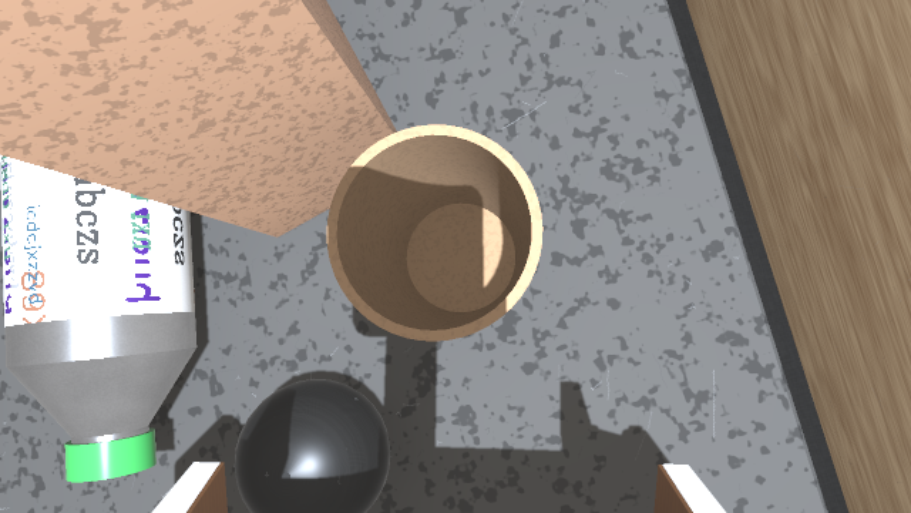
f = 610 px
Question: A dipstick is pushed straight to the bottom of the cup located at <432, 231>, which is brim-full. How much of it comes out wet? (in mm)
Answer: 86mm

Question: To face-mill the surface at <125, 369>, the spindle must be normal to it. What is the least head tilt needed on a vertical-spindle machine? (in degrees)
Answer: 55°

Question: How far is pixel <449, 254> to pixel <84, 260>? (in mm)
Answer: 133mm

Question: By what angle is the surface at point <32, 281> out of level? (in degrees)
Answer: 8°

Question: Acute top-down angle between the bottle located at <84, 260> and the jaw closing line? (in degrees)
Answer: 84°

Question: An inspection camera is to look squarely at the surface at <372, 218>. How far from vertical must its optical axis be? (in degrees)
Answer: 88°

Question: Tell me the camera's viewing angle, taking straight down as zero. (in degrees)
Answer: 7°

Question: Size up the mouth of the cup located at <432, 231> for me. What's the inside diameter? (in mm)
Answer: 54mm

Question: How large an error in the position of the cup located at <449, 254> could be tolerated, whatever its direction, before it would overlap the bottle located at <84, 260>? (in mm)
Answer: 78mm

